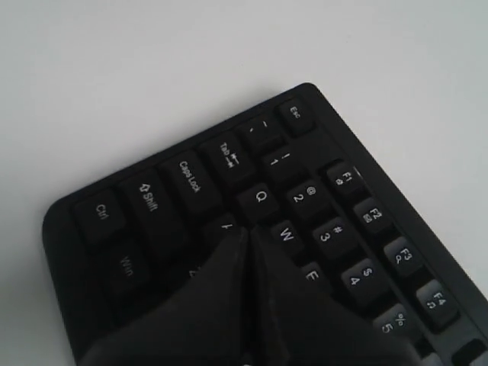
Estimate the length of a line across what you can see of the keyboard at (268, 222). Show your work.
Physical span ~ 15.7 cm
Edges: (44, 220), (426, 225)
Span in the image = sqrt((426 - 44)**2 + (225 - 220)**2) = 382 px
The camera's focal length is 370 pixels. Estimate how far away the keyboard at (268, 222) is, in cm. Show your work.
Distance = focal length * physical span / span in the image = 370 * 15.7 / 382 = 15.2 cm
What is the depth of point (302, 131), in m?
0.17
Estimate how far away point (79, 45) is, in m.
0.21
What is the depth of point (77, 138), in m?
0.18
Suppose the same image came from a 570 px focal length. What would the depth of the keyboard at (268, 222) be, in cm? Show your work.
Distance = focal length * physical span / span in the image = 570 * 15.7 / 382 = 23.4 cm
